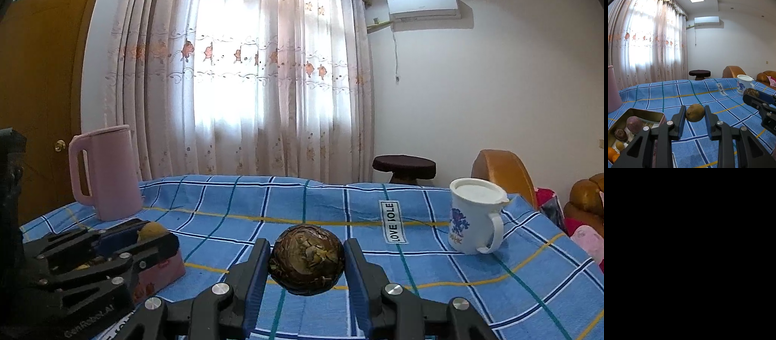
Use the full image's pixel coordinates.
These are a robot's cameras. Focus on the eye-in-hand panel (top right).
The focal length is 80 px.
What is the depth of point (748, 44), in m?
1.90
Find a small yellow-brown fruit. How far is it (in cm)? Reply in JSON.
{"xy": [695, 112], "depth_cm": 10.4}
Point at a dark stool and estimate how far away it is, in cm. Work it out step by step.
Position in the image: (699, 74)
Endpoints: (689, 75), (710, 74)
Size in the image = sqrt((710 - 689)**2 + (75 - 74)**2) = 21 px
Physical size ~ 57.0 cm
Distance from the camera = focal length * physical size / size in the image = 80 * 57.0 / 21 = 217.1 cm
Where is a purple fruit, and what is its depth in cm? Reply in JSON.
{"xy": [634, 124], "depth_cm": 14.6}
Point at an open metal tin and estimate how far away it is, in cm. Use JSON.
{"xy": [636, 113], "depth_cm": 20.4}
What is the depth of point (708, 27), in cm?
202.9
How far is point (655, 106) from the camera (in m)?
0.30
